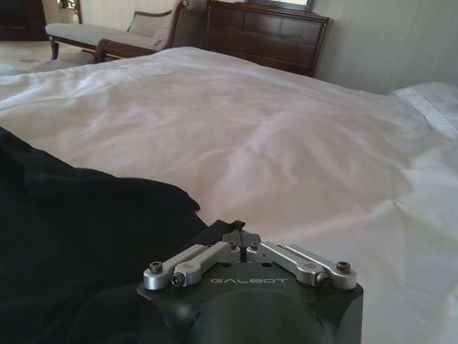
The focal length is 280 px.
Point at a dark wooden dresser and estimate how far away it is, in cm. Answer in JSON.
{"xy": [279, 39], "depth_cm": 256.5}
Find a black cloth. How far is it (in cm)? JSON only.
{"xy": [83, 231], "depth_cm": 28.3}
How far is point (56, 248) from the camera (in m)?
0.260
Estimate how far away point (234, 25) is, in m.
2.667
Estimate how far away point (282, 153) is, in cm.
48.9
